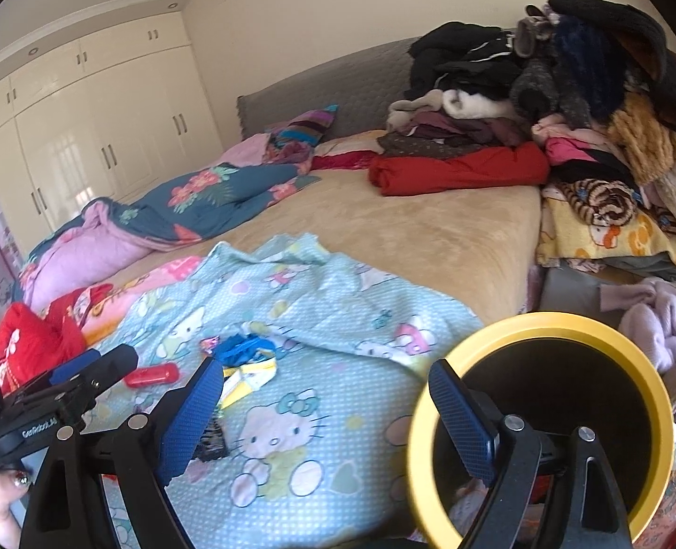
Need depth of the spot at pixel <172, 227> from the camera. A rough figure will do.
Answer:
87 cm
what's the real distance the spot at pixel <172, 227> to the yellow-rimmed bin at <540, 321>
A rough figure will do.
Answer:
102 cm
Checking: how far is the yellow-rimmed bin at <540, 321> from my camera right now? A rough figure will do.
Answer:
25 cm
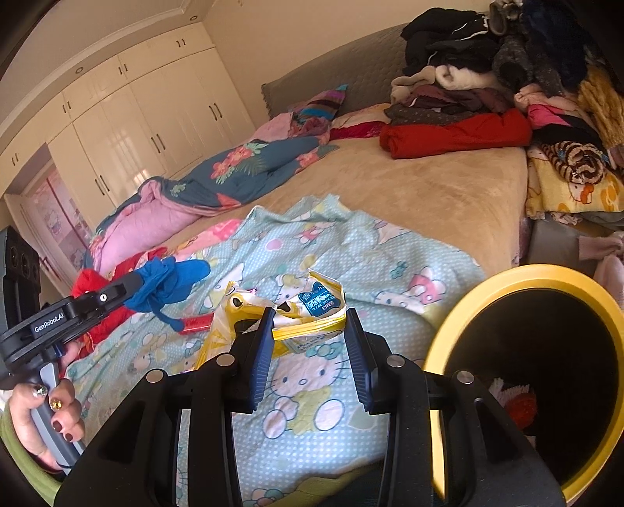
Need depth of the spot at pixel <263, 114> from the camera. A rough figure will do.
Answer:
251 cm
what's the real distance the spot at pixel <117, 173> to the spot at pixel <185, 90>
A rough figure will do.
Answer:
126 cm
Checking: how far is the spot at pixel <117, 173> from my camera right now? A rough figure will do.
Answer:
188 cm
